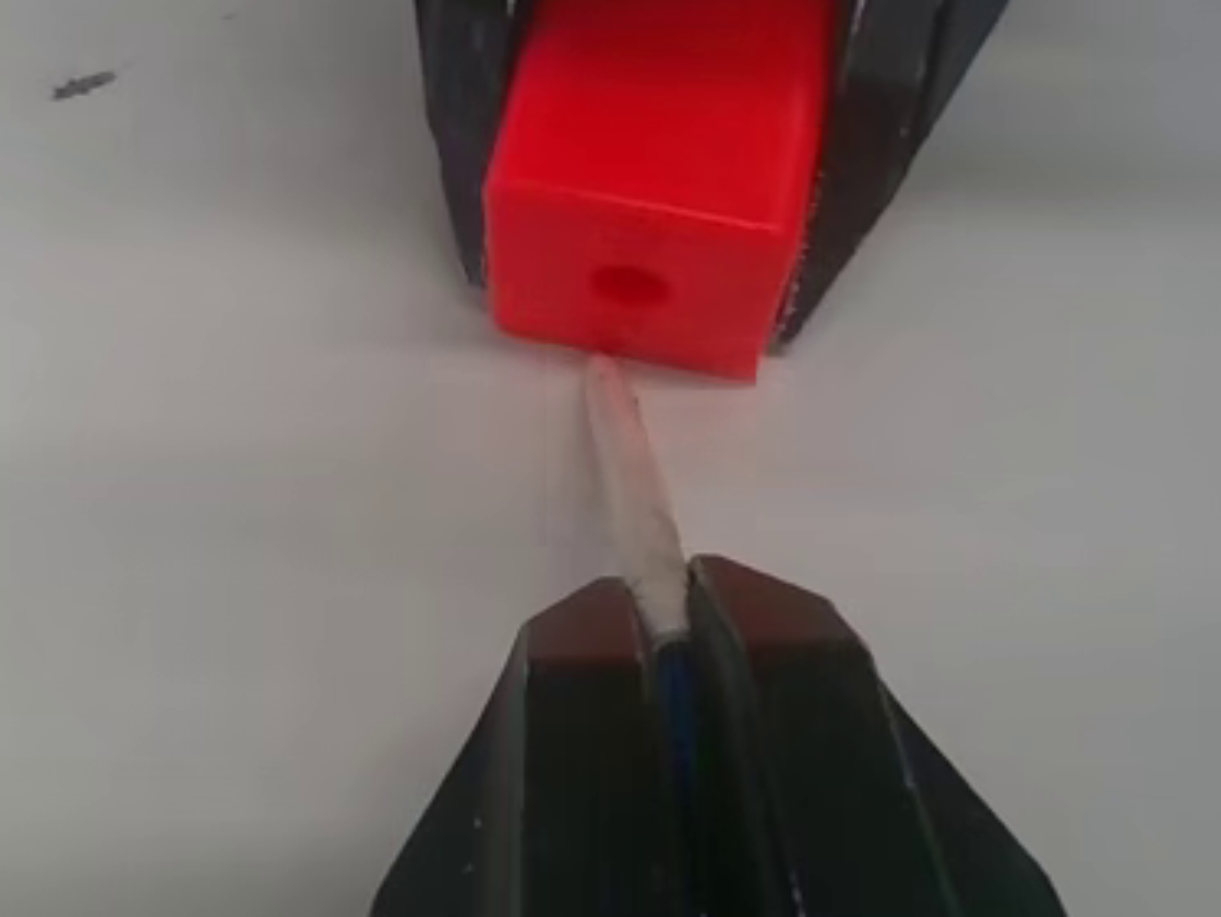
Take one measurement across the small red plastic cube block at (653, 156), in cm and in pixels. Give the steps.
True size ≈ 2.8 cm
Edges: (500, 126), (809, 187)
Apparent size = √((809 − 500)² + (187 − 126)²) = 315 px
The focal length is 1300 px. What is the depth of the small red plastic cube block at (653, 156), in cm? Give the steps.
Depth = focal length × true size / apparent size = 1300 × 2.8 / 315 = 11.6 cm
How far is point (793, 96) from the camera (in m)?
0.12
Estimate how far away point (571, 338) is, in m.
0.13
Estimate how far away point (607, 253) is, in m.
0.12
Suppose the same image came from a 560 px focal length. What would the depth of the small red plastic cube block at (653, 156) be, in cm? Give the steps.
Depth = focal length × true size / apparent size = 560 × 2.8 / 315 = 5.0 cm
